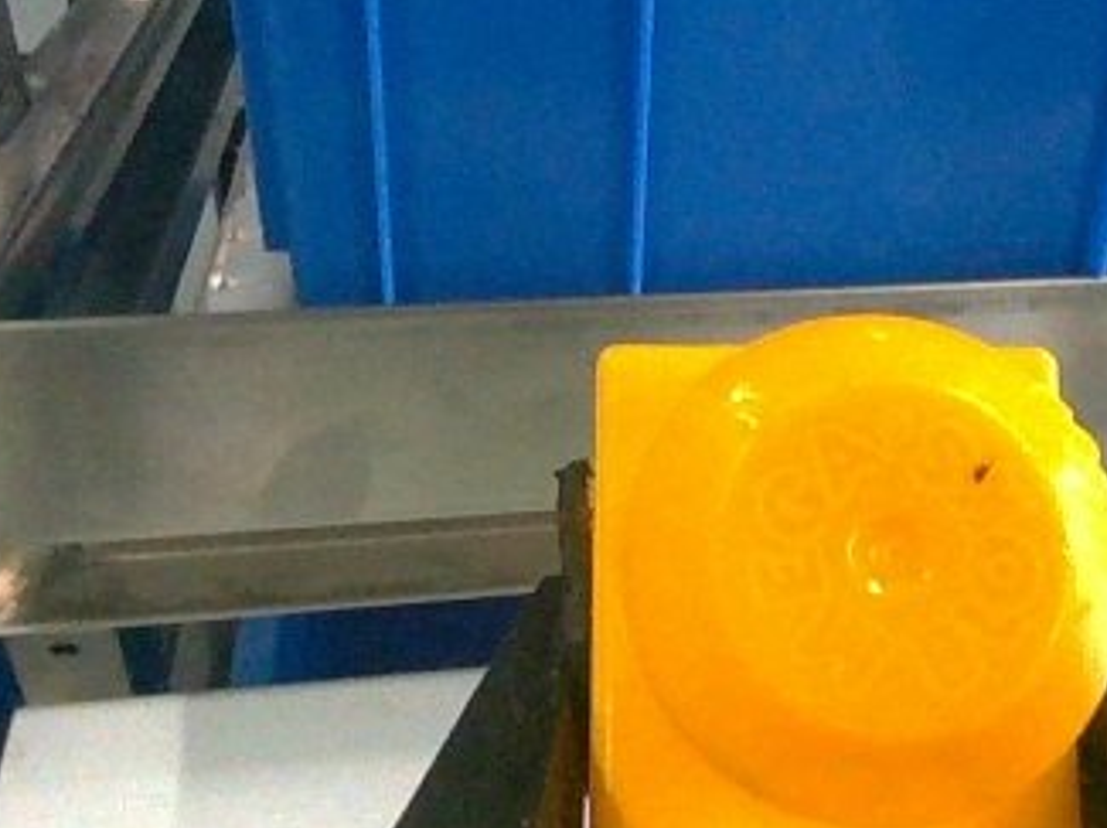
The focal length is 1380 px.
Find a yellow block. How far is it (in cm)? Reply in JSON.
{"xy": [863, 574], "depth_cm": 7.0}
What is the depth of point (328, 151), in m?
0.348
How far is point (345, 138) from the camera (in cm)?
34.6
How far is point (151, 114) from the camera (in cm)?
56.4
